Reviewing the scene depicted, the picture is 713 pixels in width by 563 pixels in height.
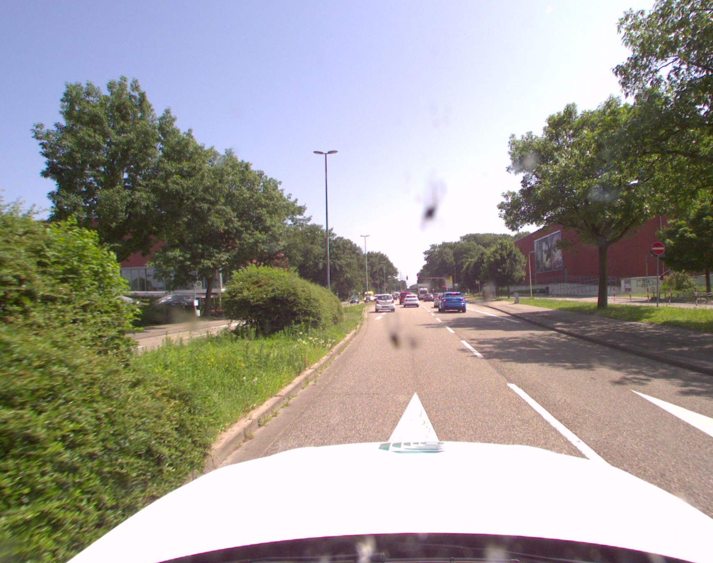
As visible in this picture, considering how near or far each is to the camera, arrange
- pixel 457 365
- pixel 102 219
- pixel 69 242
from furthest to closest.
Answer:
pixel 102 219
pixel 457 365
pixel 69 242

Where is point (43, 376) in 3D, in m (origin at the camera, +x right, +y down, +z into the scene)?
(-1.56, 0.48, 2.24)

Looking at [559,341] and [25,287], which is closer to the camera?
[25,287]

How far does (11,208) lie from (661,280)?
150 ft

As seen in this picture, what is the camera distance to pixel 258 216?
3738cm

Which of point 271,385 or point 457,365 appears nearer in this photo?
point 271,385

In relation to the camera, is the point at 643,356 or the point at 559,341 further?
the point at 559,341

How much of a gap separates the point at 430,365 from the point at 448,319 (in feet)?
48.8

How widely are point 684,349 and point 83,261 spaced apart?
10.5 m

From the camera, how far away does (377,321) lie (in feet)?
72.9

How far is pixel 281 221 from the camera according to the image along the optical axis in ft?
140

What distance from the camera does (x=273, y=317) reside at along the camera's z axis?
1123cm

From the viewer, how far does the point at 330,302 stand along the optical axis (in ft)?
48.2

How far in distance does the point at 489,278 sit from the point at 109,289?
5360 cm

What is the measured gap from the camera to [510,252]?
51623mm

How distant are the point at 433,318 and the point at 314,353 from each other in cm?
1618

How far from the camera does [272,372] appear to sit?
21.4 ft

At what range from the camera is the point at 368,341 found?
12.8 metres

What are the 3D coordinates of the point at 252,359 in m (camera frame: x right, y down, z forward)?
(-1.75, 1.36, 7.28)

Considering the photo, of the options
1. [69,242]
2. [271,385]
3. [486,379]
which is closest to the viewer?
[69,242]

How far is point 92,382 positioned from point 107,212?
2193cm

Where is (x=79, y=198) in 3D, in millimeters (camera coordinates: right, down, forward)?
(-15129, -4528, 24579)

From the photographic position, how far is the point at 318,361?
8436 mm
